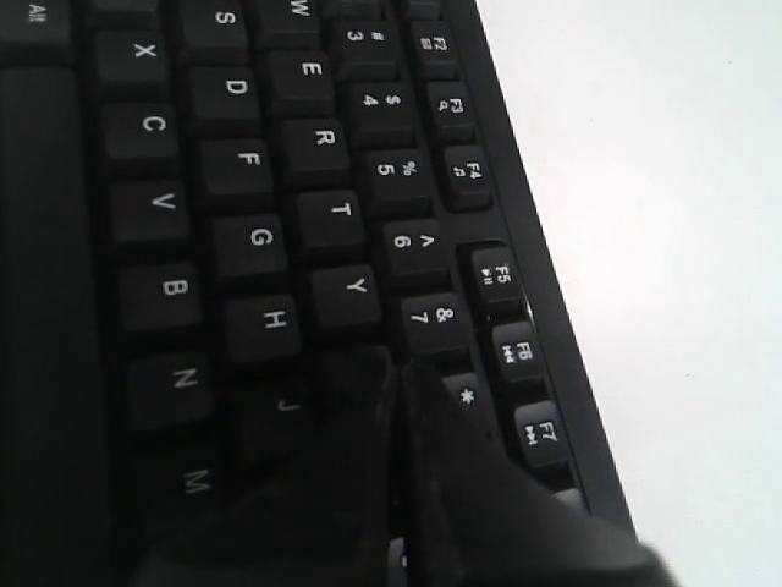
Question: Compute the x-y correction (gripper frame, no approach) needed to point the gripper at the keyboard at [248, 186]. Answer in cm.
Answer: Move the gripper 3.2 centimetres to the left and 4.4 centimetres up.

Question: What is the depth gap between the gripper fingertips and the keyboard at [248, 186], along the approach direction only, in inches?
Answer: It's 1.2 inches.

